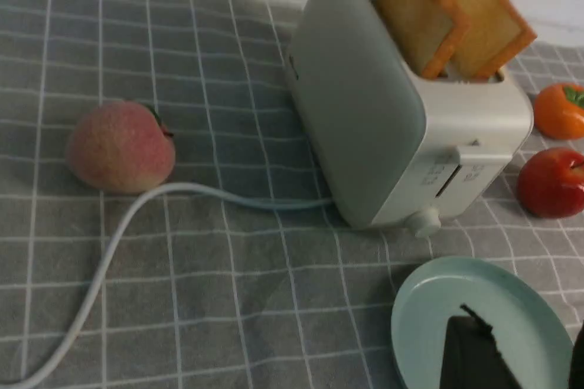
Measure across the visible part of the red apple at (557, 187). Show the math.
Physical size ≈ 7.5 cm
Endpoints: (557, 147), (557, 218)
Size in the image = 218 − 147 = 71 px
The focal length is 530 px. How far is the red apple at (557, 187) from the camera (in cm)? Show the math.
Distance from the camera = focal length × physical size / size in the image = 530 × 7.5 / 71 = 56.0 cm
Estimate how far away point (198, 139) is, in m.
0.50
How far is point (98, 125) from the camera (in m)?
0.39
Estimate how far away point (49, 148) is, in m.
0.45
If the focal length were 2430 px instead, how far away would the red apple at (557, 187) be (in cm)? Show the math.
Distance from the camera = focal length × physical size / size in the image = 2430 × 7.5 / 71 = 256.7 cm
